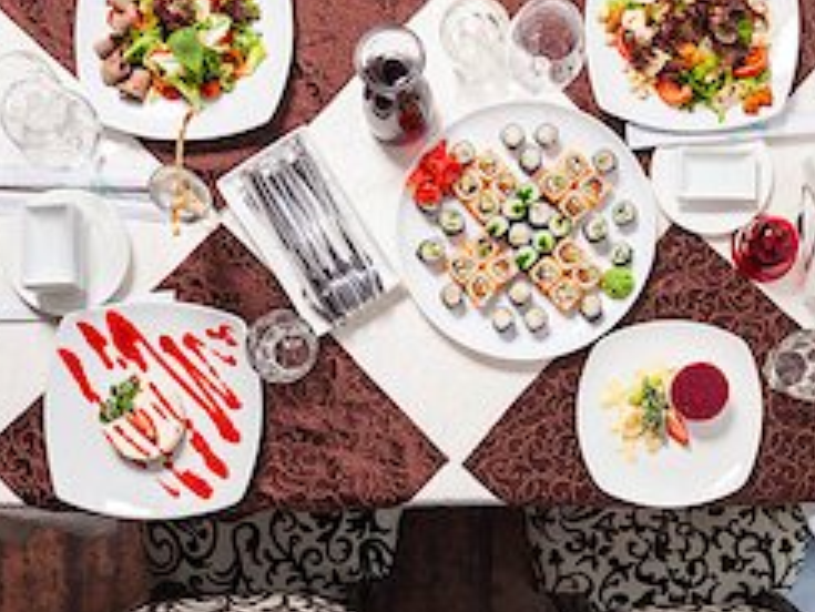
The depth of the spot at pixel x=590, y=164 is 2.70 meters.
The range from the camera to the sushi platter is 2.68 meters.
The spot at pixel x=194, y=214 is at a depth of 2.66 meters.
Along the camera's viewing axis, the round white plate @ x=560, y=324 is 2.69 meters out.
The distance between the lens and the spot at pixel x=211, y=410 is 2.63 meters.
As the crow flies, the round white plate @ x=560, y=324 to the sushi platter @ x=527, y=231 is 0.12 meters.
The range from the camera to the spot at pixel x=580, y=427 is 2.67 meters.
